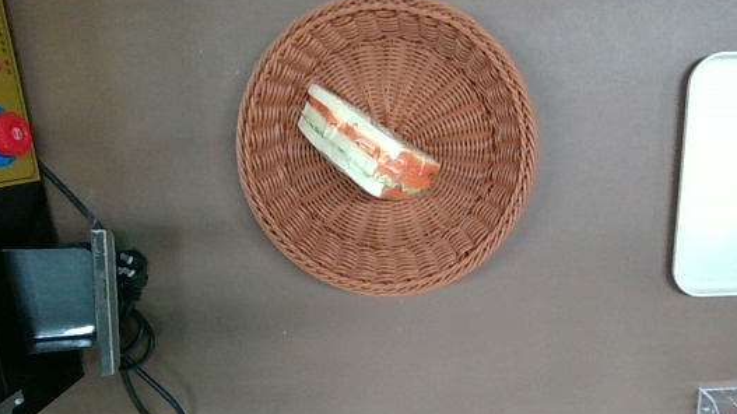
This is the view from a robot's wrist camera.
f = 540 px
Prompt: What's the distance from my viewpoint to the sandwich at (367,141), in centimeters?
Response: The camera is 53.2cm from the sandwich at (367,141).

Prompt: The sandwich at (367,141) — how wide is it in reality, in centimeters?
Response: It measures about 5.8cm.

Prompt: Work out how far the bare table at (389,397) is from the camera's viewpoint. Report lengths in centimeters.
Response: Around 64.2cm.

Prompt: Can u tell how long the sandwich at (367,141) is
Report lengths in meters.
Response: around 0.144m

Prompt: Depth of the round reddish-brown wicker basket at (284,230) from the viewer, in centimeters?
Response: Roughly 55.9cm from the viewpoint.

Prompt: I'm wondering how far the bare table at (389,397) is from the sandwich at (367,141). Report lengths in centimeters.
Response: Somewhere around 30.5cm.

